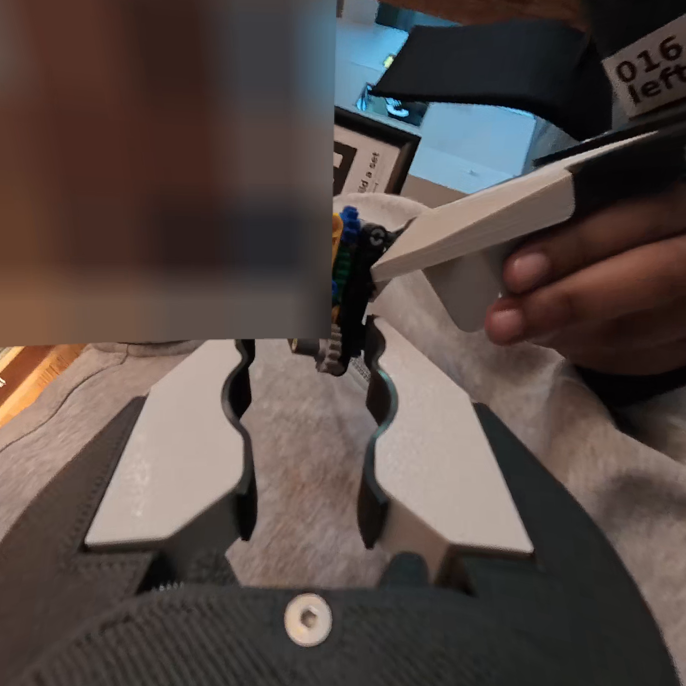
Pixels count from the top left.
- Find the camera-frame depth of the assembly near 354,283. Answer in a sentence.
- From the viewpoint of this photo, the assembly near 354,283 is 13.3cm away.
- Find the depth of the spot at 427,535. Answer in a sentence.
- From the viewpoint of this photo, the spot at 427,535 is 6.6cm away.
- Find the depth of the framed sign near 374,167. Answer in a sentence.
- From the viewpoint of this photo, the framed sign near 374,167 is 62.7cm away.
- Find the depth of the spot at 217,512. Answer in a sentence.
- From the viewpoint of this photo, the spot at 217,512 is 6.5cm away.
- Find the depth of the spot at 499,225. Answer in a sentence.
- From the viewpoint of this photo, the spot at 499,225 is 12.7cm away.
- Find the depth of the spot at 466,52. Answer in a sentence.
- From the viewpoint of this photo, the spot at 466,52 is 104.1cm away.
